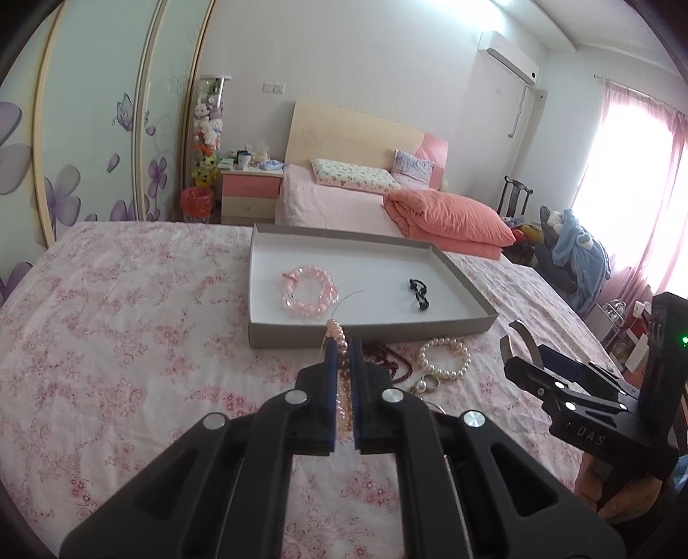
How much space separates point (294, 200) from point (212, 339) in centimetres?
131.2

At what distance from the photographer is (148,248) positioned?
0.32 metres

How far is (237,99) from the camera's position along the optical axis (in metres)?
1.60

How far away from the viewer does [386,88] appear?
180.5cm

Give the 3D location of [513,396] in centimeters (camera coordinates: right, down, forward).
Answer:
(20.6, 14.0, 24.9)

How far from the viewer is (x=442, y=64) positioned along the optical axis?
67.00 inches

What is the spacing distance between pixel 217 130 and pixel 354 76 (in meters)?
1.18

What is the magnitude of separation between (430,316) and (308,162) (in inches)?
78.10

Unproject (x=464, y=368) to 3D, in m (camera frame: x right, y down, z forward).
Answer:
(0.138, 0.100, 0.268)

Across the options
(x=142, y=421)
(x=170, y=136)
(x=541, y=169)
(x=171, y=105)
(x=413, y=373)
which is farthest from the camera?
(x=541, y=169)

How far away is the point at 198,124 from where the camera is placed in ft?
4.87

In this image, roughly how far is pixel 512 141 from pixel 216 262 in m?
3.35

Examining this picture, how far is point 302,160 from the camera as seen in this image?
78.05 inches

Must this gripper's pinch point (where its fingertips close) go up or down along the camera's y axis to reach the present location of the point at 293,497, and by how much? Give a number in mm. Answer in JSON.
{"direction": "down", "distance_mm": 116}

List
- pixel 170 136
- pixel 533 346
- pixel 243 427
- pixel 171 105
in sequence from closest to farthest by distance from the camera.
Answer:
pixel 243 427
pixel 533 346
pixel 171 105
pixel 170 136

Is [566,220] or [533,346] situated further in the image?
[566,220]

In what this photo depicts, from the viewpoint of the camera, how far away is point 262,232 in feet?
1.25

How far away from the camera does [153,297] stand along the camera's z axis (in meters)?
0.25

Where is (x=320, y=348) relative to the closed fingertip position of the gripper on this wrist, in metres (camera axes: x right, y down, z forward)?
(-0.023, 0.033, 0.127)

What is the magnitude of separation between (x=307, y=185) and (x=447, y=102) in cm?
166.3

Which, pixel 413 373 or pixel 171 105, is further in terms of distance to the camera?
pixel 171 105

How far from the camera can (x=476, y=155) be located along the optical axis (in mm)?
2355

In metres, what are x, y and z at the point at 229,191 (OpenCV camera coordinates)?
(-0.826, -0.653, 1.727)

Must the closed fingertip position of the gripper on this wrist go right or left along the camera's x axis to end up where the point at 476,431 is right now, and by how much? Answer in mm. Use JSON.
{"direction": "right", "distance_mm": 36}

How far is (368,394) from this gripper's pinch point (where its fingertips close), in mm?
53

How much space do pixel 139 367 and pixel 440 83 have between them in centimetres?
275.6

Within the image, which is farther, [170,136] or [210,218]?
[210,218]
